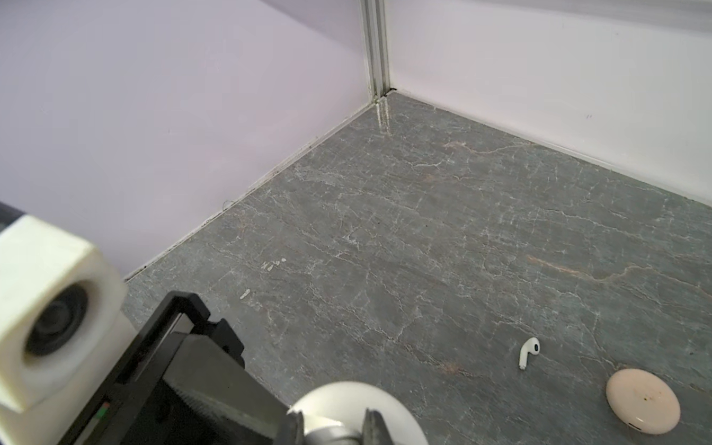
The surface at (x=406, y=181) nearer to the lens than the pink round case near (x=642, y=401)?
No.
What's the depth to the surface at (x=197, y=115) (cm)?
Depth: 54.6 centimeters.
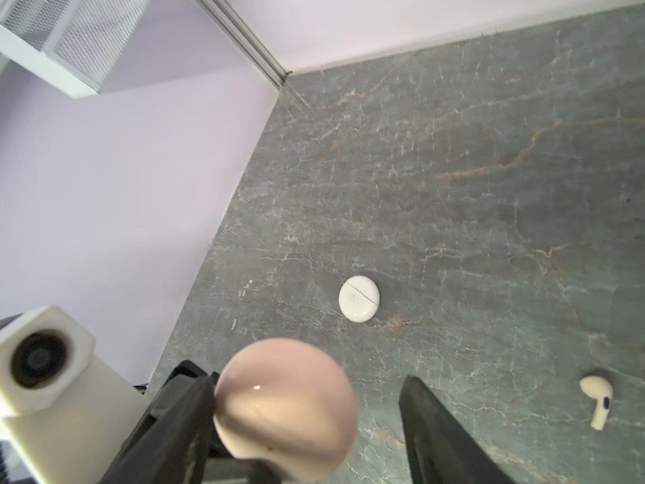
The pink charging case near (x=287, y=409) nearer to the lens than the white case near (x=358, y=298)?
Yes.
What's the depth to the surface at (x=314, y=273) (cm)?
Depth: 41.6 centimeters.
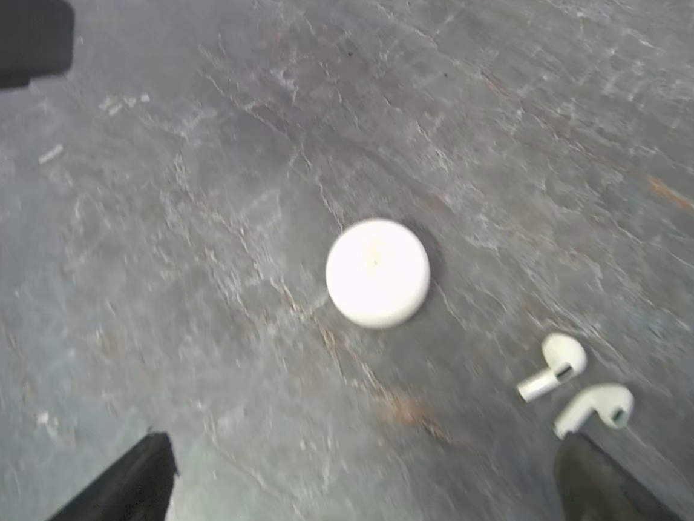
The surface at (x=8, y=363) nearer to the lens than the white earbuds near (x=609, y=398)?
No.
What's the depth to the surface at (x=179, y=11) (cm)?
Depth: 31.6 centimeters.
